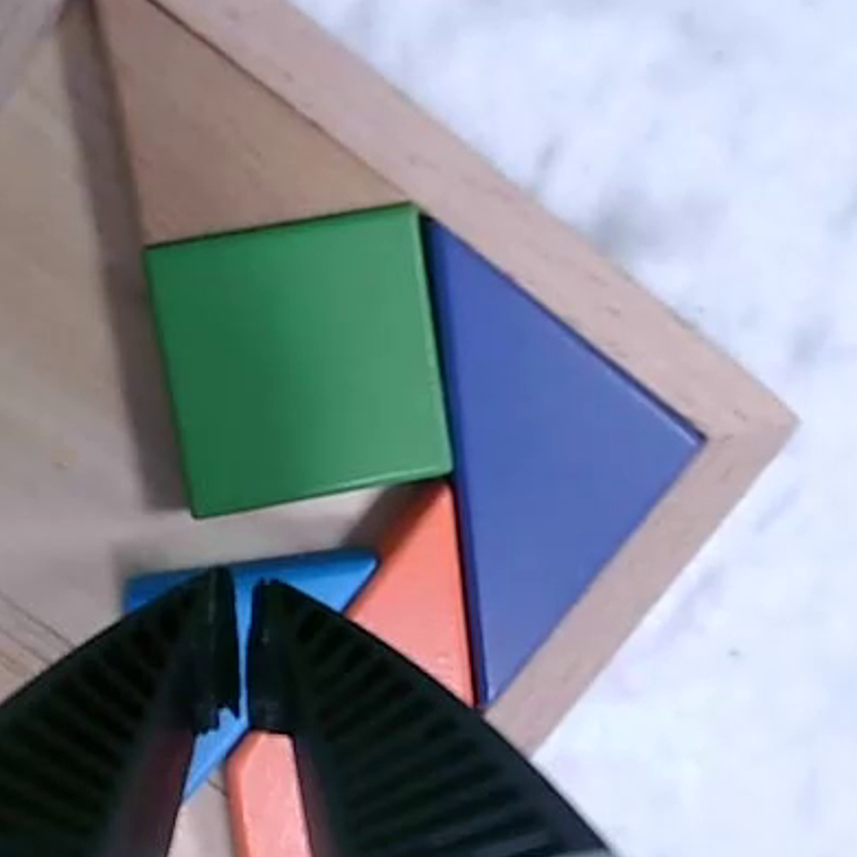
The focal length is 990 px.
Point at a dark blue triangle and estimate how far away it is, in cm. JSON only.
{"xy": [544, 450], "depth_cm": 12.9}
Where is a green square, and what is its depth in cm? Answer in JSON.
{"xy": [299, 353], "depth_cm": 12.4}
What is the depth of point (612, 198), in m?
0.134
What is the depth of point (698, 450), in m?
0.132
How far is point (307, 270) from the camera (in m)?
0.123
